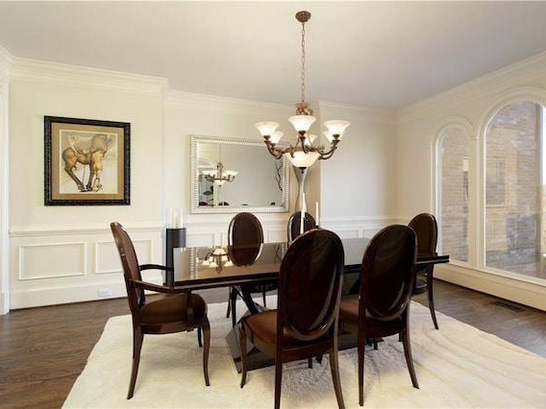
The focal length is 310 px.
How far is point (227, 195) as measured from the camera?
4.71 metres

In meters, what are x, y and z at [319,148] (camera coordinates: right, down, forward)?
(0.38, -0.46, 2.58)

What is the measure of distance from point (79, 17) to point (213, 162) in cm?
233

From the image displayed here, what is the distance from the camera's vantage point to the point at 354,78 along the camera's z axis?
151 inches

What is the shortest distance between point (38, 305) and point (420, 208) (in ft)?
17.1

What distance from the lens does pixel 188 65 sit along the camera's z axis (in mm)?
3522

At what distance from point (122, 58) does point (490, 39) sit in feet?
11.9

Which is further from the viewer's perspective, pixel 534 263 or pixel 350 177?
pixel 350 177

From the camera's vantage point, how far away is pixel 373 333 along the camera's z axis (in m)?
1.91

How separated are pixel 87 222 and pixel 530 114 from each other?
5241 millimetres

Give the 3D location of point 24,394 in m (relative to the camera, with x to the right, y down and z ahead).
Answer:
(-1.53, 1.17, 1.98)

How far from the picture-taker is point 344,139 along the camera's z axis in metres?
5.03

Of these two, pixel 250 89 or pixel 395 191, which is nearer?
pixel 250 89

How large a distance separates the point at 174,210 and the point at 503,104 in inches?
170

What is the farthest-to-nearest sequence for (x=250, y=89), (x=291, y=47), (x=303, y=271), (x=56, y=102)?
(x=250, y=89), (x=56, y=102), (x=291, y=47), (x=303, y=271)

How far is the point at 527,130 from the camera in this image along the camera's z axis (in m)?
3.55

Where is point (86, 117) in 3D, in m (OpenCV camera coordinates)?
(-2.17, -1.01, 3.71)

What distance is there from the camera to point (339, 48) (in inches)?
120

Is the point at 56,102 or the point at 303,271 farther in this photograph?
the point at 56,102

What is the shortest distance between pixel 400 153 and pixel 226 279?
4440 millimetres

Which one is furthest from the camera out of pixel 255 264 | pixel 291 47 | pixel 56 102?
pixel 56 102

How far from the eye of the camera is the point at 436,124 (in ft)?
15.1

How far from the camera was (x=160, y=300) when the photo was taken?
2.29 meters
